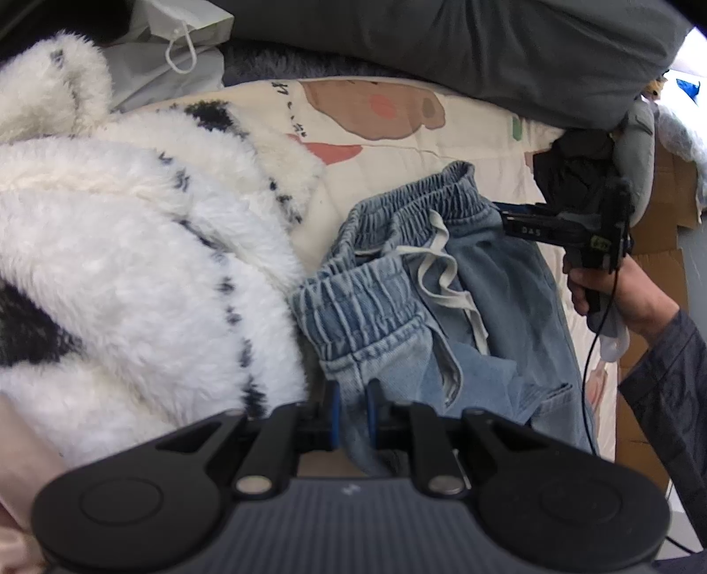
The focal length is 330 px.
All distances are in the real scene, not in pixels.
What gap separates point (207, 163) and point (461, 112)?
0.379 metres

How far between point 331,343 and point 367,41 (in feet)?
1.006

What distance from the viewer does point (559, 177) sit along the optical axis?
1.424 ft

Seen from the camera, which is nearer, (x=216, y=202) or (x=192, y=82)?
(x=216, y=202)

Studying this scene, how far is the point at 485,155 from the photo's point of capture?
39.1 cm

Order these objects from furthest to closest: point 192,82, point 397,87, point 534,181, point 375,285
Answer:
1. point 534,181
2. point 397,87
3. point 192,82
4. point 375,285

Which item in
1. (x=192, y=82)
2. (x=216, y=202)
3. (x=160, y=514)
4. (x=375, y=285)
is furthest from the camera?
(x=192, y=82)

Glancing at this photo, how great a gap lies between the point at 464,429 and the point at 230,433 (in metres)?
0.067

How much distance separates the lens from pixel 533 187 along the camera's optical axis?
1.404ft

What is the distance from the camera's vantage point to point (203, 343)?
0.342 feet

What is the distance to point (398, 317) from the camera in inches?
6.24

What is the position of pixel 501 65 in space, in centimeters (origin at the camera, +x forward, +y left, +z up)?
(29.8, -19.3, 31.9)

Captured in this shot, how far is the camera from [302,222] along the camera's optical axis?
25.5 cm

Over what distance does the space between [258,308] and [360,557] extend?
0.117m

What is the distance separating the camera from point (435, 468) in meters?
0.064

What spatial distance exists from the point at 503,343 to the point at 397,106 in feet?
1.009

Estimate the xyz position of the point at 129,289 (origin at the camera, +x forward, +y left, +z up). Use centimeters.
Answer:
(8.2, 6.8, 0.6)

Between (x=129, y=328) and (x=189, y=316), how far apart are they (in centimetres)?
2.3

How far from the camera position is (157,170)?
106 millimetres

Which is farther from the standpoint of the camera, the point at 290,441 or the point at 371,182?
the point at 371,182

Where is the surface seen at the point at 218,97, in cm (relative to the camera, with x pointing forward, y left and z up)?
(21.4, 11.2, 17.9)

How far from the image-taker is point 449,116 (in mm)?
367

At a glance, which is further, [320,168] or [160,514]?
[320,168]
